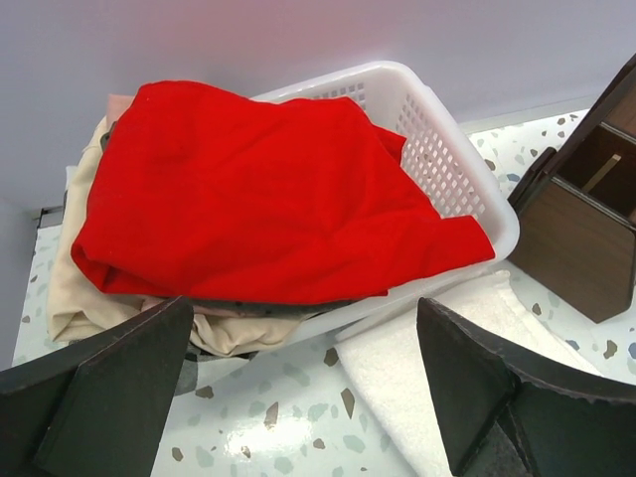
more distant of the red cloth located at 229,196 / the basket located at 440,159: the basket
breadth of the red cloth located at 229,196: 29.7 cm
